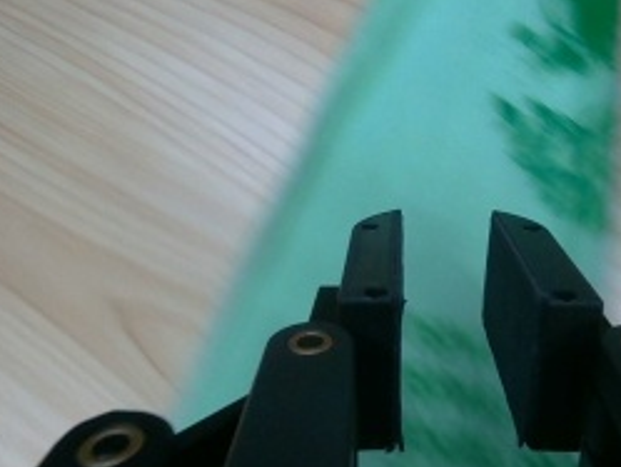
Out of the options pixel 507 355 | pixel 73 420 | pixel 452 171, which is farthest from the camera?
pixel 452 171

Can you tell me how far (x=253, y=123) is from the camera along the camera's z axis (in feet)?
0.569

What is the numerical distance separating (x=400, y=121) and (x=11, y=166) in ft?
0.382

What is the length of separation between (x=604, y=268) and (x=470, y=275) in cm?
3.9

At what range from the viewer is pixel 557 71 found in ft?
0.571

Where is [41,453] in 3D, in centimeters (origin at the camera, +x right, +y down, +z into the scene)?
(-6.2, 5.2, 13.7)

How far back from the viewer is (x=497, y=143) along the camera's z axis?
0.164 meters

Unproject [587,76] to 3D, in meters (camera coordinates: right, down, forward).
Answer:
(0.094, -0.054, 0.173)

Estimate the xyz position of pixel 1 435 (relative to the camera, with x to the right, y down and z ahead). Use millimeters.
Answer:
(-72, 48, 140)

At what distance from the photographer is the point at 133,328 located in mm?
148

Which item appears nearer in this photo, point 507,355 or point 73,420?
point 507,355

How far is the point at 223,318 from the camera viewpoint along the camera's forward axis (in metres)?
0.147

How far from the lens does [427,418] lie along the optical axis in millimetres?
131

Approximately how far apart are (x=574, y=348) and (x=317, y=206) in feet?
0.321

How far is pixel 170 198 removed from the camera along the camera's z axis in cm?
16.4

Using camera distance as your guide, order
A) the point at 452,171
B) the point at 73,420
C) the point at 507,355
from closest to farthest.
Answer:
the point at 507,355 → the point at 73,420 → the point at 452,171

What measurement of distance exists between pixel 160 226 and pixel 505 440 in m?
0.109

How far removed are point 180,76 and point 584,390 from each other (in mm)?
155

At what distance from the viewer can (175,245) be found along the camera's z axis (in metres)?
0.157

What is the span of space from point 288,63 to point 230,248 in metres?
0.068

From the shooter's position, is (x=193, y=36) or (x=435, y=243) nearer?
(x=435, y=243)

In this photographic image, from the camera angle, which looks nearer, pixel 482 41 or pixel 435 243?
pixel 435 243

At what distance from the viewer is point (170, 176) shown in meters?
0.167
